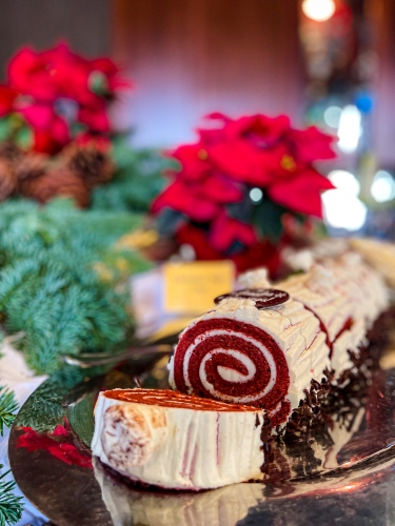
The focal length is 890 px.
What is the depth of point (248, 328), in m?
0.817
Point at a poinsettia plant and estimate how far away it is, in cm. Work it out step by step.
Position in the image: (242, 186)
Endpoints: (164, 233), (329, 136)
Size in the image = √((329 - 164)² + (233 - 136)²) = 191 px
Actual size ≈ 23.5 cm
Depth = focal length × actual size / size in the image = 890 × 23.5 / 191 = 109.5 cm
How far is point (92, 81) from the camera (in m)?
1.299
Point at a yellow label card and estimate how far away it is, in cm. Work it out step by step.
Position in the image: (196, 284)
Endpoints: (164, 296), (234, 271)
Size in the image = √((234 - 164)² + (296 - 271)²) = 74 px
Actual size ≈ 9.4 cm
Depth = focal length × actual size / size in the image = 890 × 9.4 / 74 = 113.1 cm
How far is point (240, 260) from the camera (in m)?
1.139
